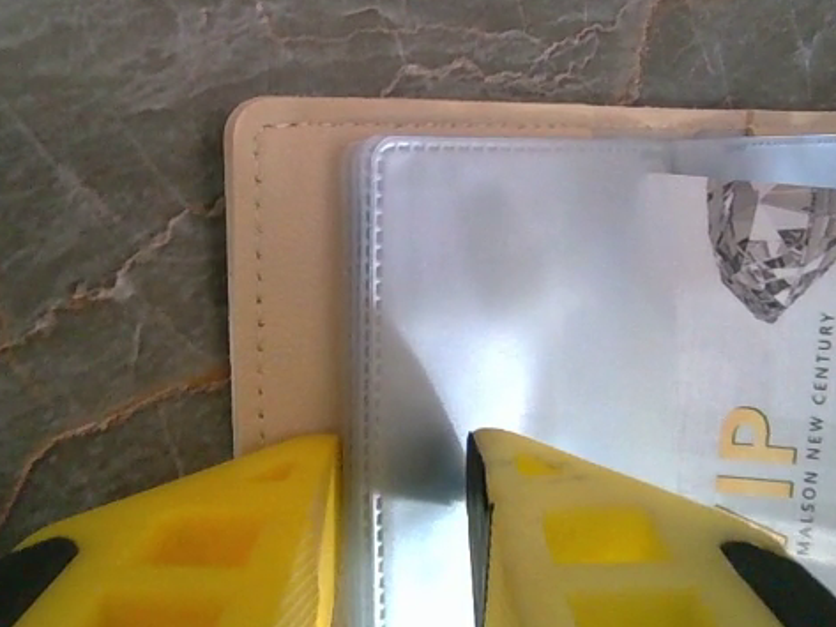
What's the horizontal offset of the holder at column 290, row 283 from the tool tip in this view? Answer in mm. No need to be exact.
Answer:
left by 15
how far is the card at column 829, row 371 in front of gripper along the direction its pointing
Answer in mm. No need to be exact. Leave out the unit.
Answer:
18
Could you tell me the side and height adjustment to line the gripper up with the card at column 829, row 371? Answer in mm. No need to be exact.
Answer:
right by 66; up by 2
How far forward until the jaws are level with the holder at column 290, row 283? Answer in mm. No need to be exact. Leave out the unit.
Answer:
7
Looking at the wrist camera feed, what's the up/down separation between the holder at column 290, row 283 and the gripper's pointing line? Answer in mm. No need to be exact.
Answer:
up by 25
